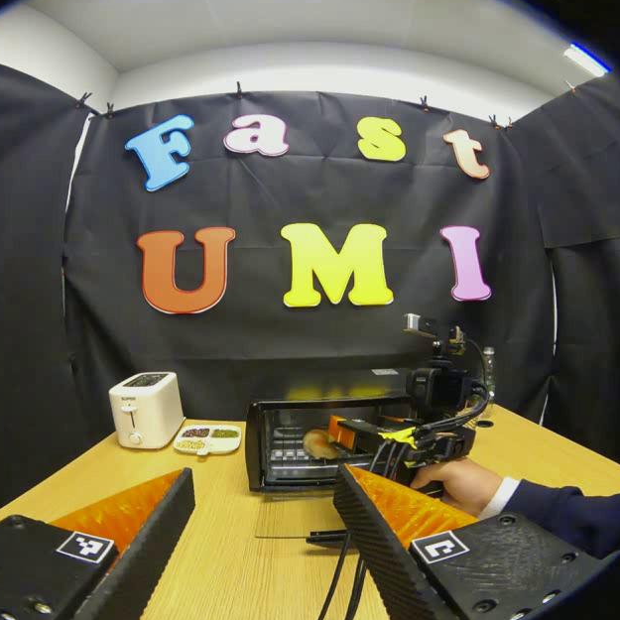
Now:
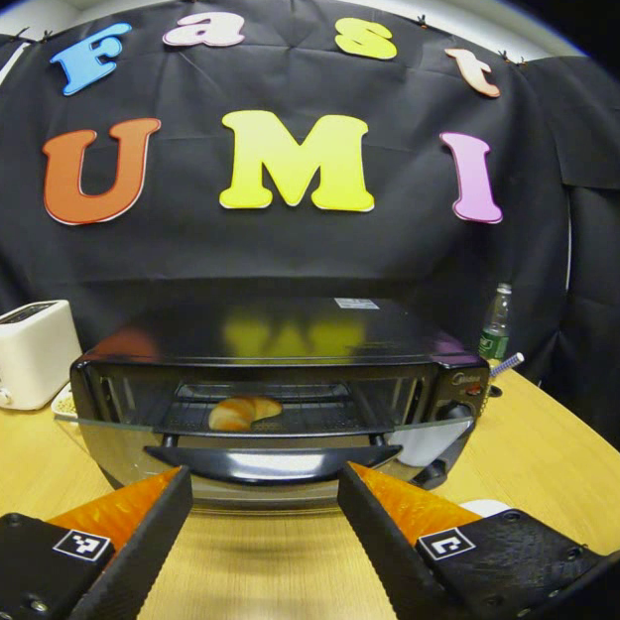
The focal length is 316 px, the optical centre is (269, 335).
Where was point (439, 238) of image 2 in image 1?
[443, 317]
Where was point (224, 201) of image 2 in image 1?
[287, 301]
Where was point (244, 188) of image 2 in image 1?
[300, 291]
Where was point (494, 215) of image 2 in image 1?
[484, 293]
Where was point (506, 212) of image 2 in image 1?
[494, 288]
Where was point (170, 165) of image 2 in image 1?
[244, 269]
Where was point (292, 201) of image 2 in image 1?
[334, 300]
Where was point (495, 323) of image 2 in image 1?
[486, 376]
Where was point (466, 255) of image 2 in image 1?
[465, 326]
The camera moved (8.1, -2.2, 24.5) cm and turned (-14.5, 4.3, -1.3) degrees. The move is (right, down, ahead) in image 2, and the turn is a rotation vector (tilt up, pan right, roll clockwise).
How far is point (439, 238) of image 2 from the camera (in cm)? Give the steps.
Same point in image 1: (443, 317)
Lens distortion: too large to triangulate
Depth by eye ≈ 60.0 cm
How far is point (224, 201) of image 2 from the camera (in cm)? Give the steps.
Same point in image 1: (287, 301)
Lens distortion: too large to triangulate
Depth by eye ≈ 56.6 cm
